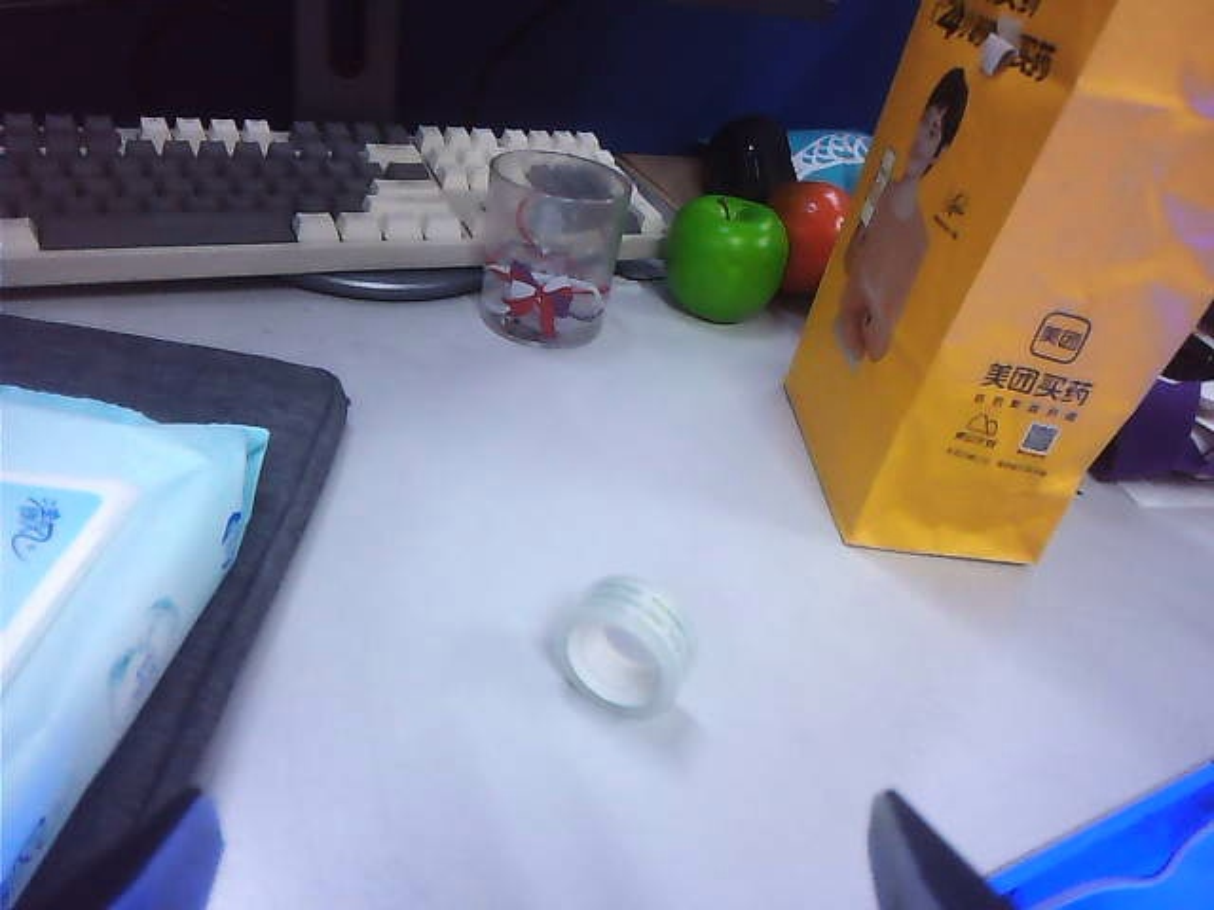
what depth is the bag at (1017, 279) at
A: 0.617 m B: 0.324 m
B
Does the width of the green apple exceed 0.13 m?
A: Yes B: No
B
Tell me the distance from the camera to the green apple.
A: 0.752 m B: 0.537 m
B
